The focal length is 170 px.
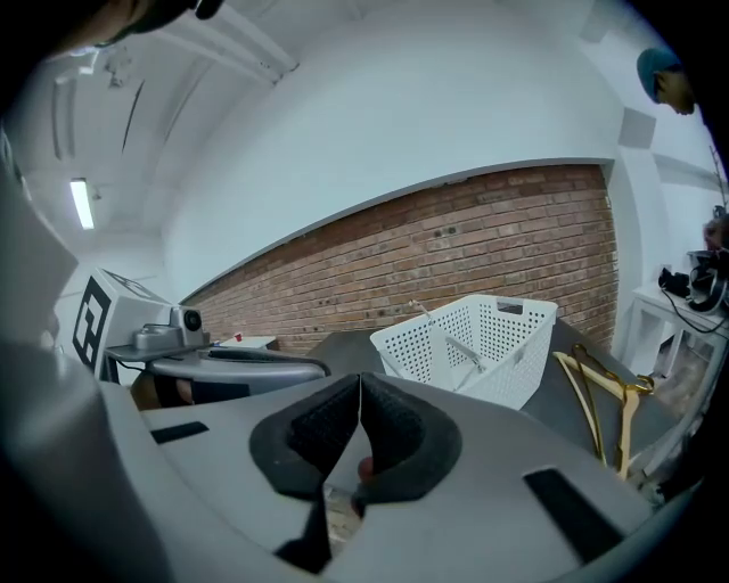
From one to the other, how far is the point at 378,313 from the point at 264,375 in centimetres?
93.7

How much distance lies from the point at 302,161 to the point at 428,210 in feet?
2.496

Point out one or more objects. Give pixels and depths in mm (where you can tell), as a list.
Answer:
- basket (473, 341): 475 mm
- brick wall (457, 269): 796 mm
- wooden hangers (606, 384)

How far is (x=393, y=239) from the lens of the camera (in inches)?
34.78

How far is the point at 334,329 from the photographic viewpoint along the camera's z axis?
1.139 metres

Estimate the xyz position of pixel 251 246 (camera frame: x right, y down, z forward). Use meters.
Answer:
(-0.798, -0.308, 1.104)

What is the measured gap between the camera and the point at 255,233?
3.494 ft

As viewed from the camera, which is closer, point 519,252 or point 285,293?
point 519,252

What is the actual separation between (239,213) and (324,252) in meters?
0.774

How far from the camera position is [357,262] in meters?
0.985

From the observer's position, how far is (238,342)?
1.440 meters

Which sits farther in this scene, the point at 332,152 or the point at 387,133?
the point at 332,152

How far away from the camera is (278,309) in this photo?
1.305 metres

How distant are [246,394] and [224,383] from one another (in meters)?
0.013

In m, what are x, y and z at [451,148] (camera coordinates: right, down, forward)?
(0.392, -0.612, 0.575)

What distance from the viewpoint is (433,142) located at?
1.959ft

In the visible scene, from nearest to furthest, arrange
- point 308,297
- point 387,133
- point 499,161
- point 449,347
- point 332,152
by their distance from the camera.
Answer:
point 449,347, point 499,161, point 387,133, point 332,152, point 308,297

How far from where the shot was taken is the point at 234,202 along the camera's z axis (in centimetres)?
109.5
